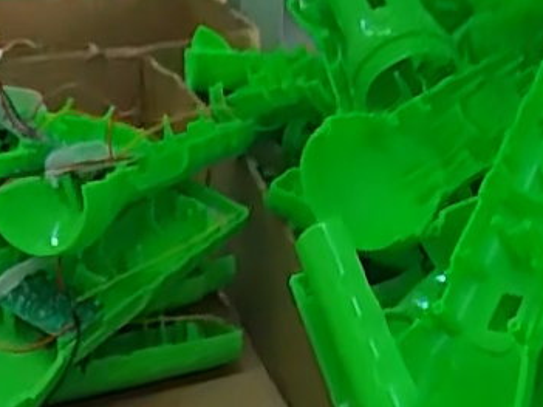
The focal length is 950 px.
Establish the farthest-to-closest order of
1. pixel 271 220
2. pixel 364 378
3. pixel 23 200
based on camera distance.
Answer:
pixel 271 220 > pixel 23 200 > pixel 364 378

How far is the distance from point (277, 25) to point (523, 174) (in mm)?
572

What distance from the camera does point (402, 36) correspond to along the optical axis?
0.435 m

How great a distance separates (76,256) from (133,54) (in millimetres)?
316

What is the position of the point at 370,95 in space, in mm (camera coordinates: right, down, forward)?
(44, -48, 425)

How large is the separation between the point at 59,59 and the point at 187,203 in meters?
0.269

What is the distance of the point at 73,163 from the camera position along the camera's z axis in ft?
1.361

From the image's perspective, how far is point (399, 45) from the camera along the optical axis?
0.434m

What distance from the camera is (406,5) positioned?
0.443 metres

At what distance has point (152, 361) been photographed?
417mm

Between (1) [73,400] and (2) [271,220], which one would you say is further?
(2) [271,220]

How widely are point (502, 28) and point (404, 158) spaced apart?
0.344 ft

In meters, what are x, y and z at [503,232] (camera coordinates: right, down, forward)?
(0.076, 0.010, 0.311)

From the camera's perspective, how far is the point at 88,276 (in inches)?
15.11

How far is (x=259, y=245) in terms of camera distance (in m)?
0.468

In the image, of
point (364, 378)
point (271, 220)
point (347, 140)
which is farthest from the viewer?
point (271, 220)

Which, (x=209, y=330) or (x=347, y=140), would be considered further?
(x=209, y=330)

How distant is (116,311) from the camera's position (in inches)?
15.05

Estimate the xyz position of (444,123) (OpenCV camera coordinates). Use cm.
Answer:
(6.9, -3.2, 38.2)

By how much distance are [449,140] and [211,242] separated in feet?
0.382

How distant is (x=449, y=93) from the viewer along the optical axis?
15.45 inches

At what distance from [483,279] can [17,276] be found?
0.184 m

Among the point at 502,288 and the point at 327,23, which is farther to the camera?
the point at 327,23
